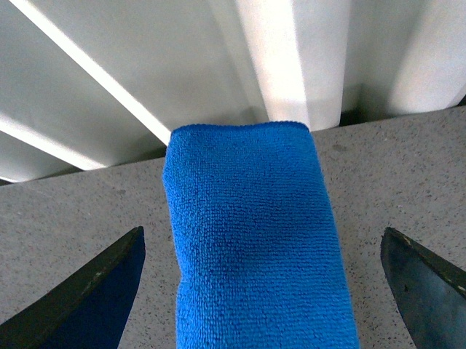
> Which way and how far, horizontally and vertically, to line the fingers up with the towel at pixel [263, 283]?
7 mm right and 55 mm down
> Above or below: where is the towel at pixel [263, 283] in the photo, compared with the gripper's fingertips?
below
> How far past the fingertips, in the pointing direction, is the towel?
approx. 27 mm
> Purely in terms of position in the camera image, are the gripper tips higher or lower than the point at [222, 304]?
higher
